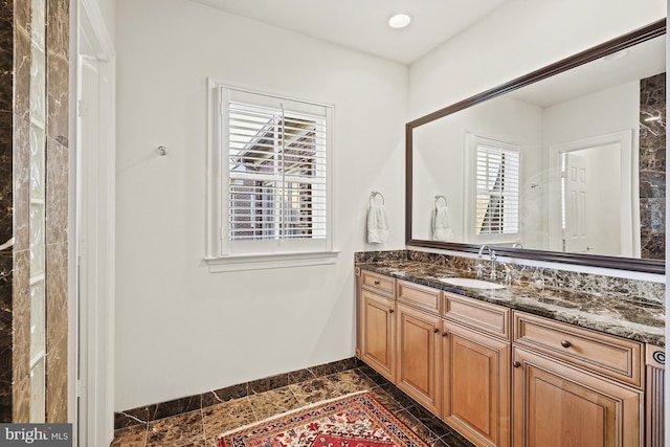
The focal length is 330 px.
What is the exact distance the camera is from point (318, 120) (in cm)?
263

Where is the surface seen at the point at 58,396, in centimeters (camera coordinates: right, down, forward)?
(-90, 56, 106)

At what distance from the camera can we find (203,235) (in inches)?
87.8

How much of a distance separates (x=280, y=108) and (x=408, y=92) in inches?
51.4

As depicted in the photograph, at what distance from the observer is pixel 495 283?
6.93ft

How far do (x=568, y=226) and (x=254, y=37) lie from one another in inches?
95.3

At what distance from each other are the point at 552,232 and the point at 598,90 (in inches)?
31.3

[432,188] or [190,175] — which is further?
[432,188]

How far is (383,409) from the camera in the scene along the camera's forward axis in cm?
221

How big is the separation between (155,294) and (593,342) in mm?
2304

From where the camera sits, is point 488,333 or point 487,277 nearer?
point 488,333

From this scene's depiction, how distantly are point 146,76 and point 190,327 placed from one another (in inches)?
64.7

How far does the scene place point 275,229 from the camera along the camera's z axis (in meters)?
2.44

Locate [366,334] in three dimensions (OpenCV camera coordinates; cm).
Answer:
(26, 91, 269)

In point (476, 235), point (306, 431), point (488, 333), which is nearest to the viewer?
point (488, 333)

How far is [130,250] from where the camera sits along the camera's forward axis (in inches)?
80.0

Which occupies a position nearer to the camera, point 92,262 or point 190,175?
point 92,262

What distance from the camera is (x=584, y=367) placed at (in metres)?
1.28

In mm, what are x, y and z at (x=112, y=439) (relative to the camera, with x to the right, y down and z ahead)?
(-1303, 1263, 1918)

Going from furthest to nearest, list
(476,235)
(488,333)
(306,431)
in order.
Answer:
(476,235)
(306,431)
(488,333)

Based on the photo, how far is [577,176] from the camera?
1.83 meters

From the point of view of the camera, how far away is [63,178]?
1111mm

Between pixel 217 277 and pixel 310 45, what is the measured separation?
6.33ft
